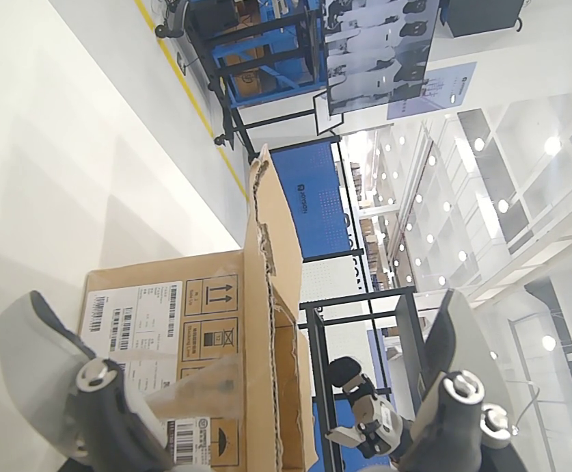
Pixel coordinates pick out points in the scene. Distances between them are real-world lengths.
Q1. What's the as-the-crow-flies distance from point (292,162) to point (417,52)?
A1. 5.7 ft

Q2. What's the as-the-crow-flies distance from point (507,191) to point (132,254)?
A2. 18.5 ft

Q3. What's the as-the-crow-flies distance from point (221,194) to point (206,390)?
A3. 8.9 ft

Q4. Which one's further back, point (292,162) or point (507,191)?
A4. point (507,191)

